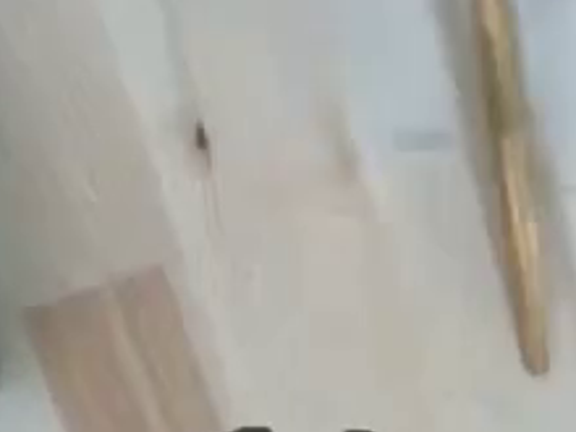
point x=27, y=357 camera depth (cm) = 20
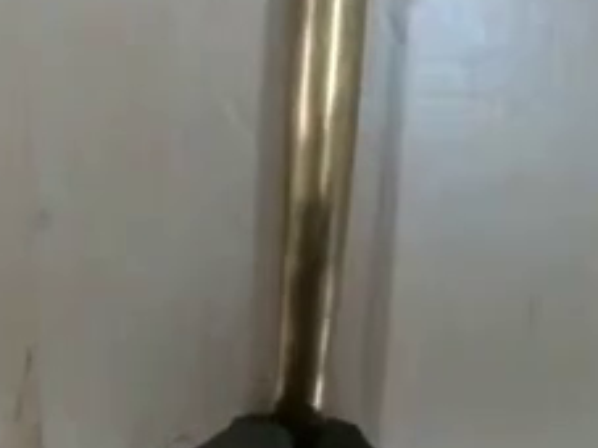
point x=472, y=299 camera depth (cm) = 11
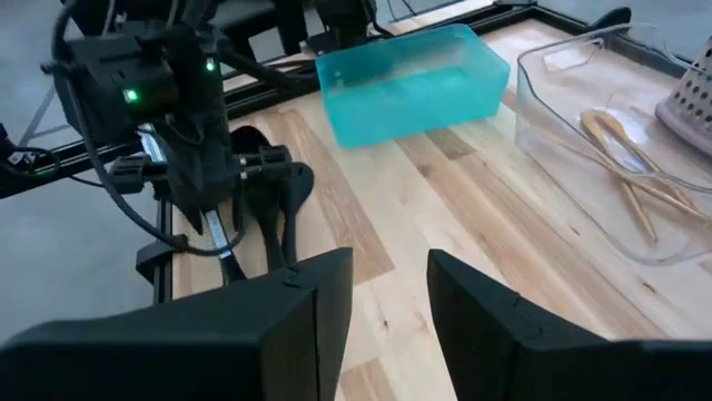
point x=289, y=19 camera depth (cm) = 90
